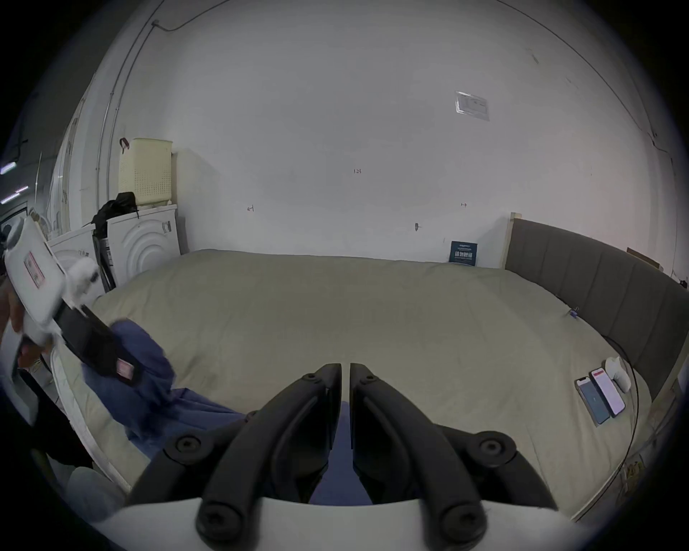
Measured from the camera, the closer of point (243,284) and point (511,249) is point (243,284).
The depth of point (245,380) is 299 mm.
The distance between the lens and point (390,412) is 61 mm.
Point (511,249) and point (390,412) are 1253 mm apart.
